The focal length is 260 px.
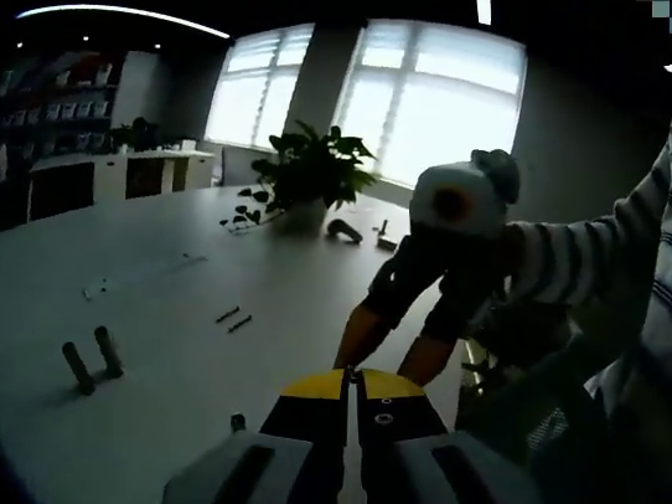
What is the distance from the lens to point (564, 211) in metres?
1.610

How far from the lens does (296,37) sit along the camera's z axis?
254.7cm

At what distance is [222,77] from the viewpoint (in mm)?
3217

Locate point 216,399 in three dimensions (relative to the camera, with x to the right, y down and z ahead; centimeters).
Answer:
(-14.2, 17.0, 24.9)

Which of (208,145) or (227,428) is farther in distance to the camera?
(208,145)

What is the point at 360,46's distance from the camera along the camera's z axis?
2165 mm

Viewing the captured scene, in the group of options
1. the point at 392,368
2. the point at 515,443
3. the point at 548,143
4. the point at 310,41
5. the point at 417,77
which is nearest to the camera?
the point at 515,443

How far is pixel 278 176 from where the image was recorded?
77.2cm

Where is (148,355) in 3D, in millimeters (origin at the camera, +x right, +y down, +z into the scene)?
(-254, 136, 266)

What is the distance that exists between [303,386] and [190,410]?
233 millimetres

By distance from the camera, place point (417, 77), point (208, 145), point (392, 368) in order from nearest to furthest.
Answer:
point (392, 368) < point (417, 77) < point (208, 145)

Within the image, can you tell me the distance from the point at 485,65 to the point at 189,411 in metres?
2.863

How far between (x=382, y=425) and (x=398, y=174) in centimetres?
248.0

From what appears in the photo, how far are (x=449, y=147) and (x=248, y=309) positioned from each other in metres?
2.272

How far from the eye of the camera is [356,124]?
241.9 cm

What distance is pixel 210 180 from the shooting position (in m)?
2.919

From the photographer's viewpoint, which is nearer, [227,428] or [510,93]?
[227,428]

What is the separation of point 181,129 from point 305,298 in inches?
191.23

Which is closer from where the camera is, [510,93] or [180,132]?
[510,93]

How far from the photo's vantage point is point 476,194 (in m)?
0.158

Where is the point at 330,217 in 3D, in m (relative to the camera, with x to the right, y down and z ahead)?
(-0.023, -0.144, 1.103)

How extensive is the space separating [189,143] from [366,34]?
8.641 feet

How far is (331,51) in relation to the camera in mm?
2266
